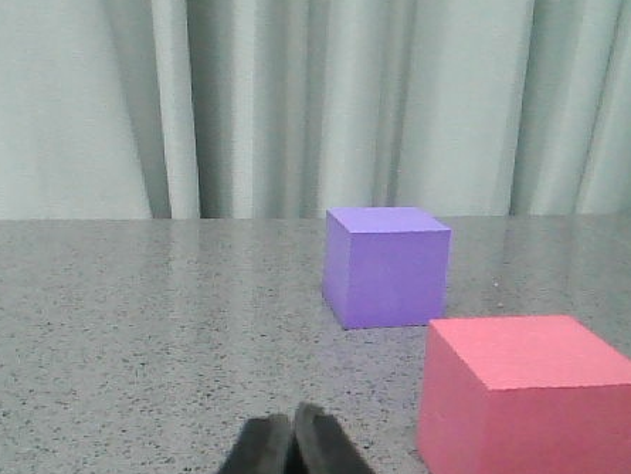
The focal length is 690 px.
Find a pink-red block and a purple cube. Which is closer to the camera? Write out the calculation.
Pink-red block: at (538, 413), depth: about 22.7 cm
Purple cube: at (387, 253), depth: about 39.8 cm
Depths: 22.7 < 39.8
Closer: pink-red block
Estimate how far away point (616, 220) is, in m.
0.680
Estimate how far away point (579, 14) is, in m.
0.637
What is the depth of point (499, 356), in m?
0.245
